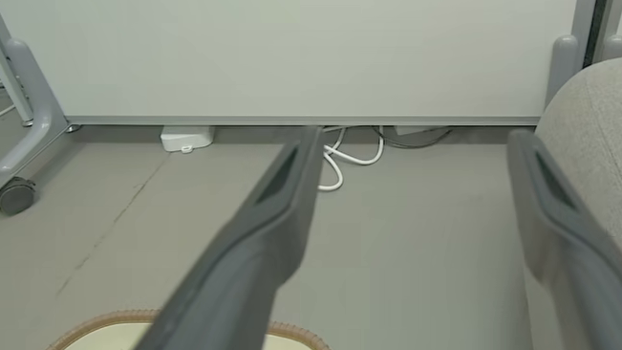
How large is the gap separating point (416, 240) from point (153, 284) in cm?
38.6

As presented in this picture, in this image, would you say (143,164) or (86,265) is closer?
(86,265)

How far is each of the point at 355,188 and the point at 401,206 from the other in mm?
91

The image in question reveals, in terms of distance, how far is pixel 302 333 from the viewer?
46.3 centimetres

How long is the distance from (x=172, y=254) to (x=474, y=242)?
0.463 m

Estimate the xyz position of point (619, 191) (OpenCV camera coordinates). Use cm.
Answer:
(21.5, 1.5, 29.5)

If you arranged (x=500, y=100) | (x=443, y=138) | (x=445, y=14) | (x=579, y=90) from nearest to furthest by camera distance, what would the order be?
(x=579, y=90)
(x=445, y=14)
(x=500, y=100)
(x=443, y=138)

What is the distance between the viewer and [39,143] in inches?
38.09

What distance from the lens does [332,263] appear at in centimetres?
72.3

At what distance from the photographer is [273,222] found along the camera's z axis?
85 mm

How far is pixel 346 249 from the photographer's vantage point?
737 millimetres

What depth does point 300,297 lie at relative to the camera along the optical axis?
2.259 feet

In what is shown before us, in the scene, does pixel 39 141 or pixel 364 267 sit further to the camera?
pixel 39 141

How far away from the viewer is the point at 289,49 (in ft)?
2.606

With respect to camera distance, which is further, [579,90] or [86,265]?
[86,265]

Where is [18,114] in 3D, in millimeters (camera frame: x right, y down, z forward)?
(-658, -144, 1204)

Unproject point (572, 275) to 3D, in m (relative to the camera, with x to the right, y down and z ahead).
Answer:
(0.040, 0.016, 0.068)

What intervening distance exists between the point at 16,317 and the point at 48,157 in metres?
0.391

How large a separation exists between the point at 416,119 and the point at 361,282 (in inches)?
12.34

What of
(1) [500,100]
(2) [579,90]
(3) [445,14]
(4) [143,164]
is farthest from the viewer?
(4) [143,164]

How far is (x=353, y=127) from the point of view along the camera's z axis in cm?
96.6

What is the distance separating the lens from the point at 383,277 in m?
0.687

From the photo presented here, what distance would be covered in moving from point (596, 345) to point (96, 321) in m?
0.534
